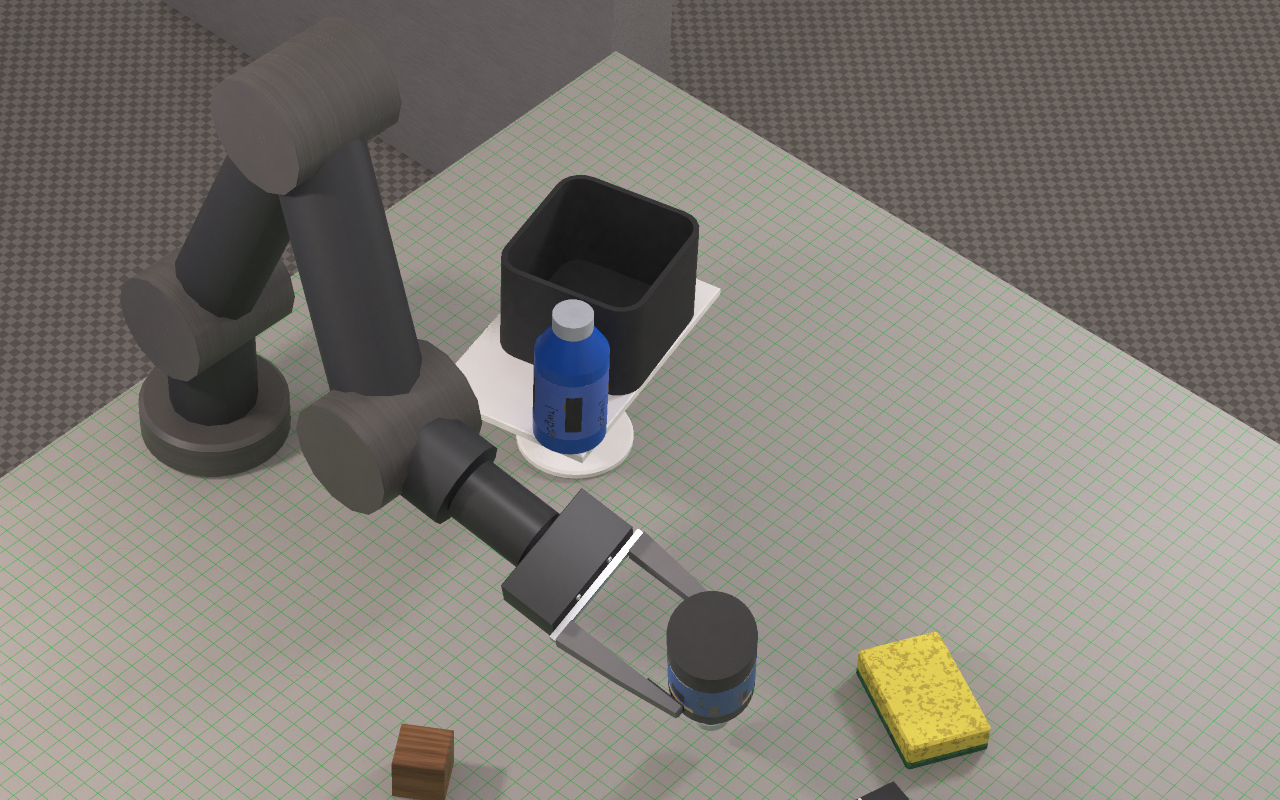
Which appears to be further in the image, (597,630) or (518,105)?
(518,105)

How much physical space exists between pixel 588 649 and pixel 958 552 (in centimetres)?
38.7

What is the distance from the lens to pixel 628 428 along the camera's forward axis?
2812 millimetres

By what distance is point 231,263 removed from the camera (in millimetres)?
2600

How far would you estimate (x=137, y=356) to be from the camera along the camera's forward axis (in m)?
3.919

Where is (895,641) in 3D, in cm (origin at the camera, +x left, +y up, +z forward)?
(-18.9, -17.8, 267.7)

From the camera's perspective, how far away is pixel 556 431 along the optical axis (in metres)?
2.637

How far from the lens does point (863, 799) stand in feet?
8.053

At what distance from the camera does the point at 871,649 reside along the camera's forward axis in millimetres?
2638

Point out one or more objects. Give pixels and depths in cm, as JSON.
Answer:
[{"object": "sponge", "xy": [922, 700], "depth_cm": 260.5}]

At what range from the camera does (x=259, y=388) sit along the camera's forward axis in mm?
2790

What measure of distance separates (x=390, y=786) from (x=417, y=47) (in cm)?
161.6

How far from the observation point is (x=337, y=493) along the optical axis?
99.97 inches

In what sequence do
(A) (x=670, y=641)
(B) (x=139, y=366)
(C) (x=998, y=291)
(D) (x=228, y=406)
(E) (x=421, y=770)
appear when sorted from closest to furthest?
(A) (x=670, y=641) → (E) (x=421, y=770) → (D) (x=228, y=406) → (C) (x=998, y=291) → (B) (x=139, y=366)

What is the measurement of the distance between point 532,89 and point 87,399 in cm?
58.4

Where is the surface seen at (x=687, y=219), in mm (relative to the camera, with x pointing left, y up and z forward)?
(-36, 135, 2711)

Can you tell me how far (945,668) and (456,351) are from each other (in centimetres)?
50.1

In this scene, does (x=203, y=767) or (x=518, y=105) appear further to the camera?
(x=518, y=105)
